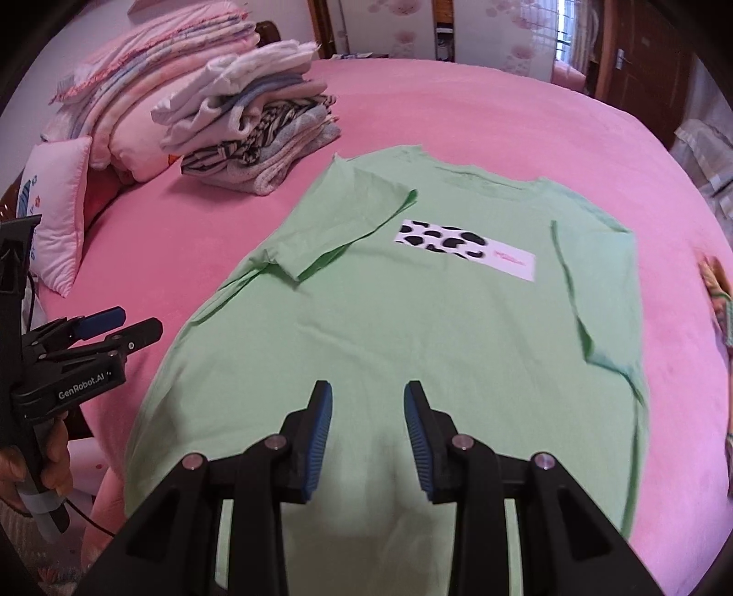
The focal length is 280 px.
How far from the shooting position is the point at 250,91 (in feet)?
0.86

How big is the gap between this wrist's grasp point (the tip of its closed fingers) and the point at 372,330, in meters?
0.09

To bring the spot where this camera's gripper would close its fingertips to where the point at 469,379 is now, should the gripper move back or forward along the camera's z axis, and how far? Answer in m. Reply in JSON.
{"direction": "forward", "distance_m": 0.059}

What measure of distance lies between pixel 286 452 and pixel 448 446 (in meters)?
0.05

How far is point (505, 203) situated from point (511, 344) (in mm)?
175

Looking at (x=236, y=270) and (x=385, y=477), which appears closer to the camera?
(x=385, y=477)

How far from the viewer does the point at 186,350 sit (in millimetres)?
225

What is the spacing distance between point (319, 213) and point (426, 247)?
130 millimetres

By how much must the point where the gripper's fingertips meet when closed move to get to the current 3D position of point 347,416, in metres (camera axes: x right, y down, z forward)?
(-0.016, 0.034, 0.059)

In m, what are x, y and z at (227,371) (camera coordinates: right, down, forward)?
(-0.120, 0.047, 0.215)

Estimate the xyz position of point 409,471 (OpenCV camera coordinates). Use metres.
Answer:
(0.027, 0.102, 0.164)

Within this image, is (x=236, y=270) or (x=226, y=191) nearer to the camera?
(x=236, y=270)

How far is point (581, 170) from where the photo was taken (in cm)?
31.7

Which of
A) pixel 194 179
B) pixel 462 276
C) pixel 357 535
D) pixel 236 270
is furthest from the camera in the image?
pixel 194 179

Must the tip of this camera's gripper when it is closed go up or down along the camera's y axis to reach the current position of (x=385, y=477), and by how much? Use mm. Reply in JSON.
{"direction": "down", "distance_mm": 70}

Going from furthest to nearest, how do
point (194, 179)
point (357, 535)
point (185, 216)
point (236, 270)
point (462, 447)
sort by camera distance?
1. point (194, 179)
2. point (185, 216)
3. point (236, 270)
4. point (357, 535)
5. point (462, 447)

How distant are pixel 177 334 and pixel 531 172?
0.48 metres

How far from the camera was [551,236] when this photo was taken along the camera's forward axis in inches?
9.58

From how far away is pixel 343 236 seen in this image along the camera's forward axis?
0.27m

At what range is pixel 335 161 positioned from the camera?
0.33 metres

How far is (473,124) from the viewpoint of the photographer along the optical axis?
411mm

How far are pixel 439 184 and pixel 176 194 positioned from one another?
486mm

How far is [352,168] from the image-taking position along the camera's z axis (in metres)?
0.34

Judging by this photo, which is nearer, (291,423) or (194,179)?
(291,423)

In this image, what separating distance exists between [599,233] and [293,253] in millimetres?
348

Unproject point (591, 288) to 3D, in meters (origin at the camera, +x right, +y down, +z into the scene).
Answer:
(0.215, -0.026, 0.205)

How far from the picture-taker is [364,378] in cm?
20.0
